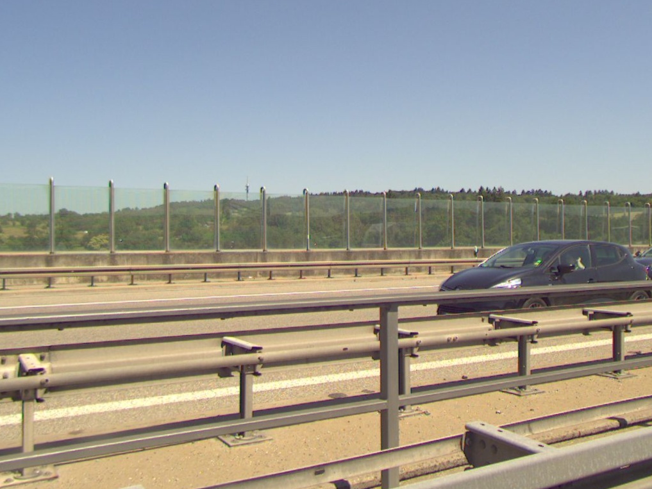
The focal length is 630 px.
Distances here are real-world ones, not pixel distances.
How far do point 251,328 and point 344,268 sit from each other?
17237 millimetres

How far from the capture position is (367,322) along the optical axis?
10.9 m

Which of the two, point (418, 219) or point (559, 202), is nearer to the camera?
point (418, 219)

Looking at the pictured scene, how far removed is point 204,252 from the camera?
24.2 meters

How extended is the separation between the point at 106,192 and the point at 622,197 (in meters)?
30.1

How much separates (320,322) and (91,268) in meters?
12.5

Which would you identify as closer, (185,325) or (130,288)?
(185,325)

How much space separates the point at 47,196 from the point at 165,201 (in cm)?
404

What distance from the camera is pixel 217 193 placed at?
80.3 feet

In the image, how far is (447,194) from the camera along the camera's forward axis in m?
30.9

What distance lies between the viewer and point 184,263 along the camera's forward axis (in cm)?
2263

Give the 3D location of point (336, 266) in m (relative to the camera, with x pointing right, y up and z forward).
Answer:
(0.44, -0.90, 27.28)

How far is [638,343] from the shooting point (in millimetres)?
8353

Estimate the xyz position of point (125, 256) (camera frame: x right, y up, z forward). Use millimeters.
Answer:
(-7194, -405, 22647)

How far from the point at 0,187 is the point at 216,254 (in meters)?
7.79

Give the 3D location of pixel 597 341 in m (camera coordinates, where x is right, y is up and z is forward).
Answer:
(3.64, -1.25, 8.56)

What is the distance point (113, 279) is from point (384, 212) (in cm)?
1238

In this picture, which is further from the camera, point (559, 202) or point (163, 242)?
point (559, 202)

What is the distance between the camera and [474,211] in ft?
105

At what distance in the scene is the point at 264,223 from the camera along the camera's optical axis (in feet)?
83.6

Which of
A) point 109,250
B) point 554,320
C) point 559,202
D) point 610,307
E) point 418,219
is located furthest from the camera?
point 559,202

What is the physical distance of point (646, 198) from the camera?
128ft

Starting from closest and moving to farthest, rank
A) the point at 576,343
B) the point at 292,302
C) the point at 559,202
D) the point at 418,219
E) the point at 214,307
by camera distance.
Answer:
the point at 576,343 < the point at 214,307 < the point at 292,302 < the point at 418,219 < the point at 559,202
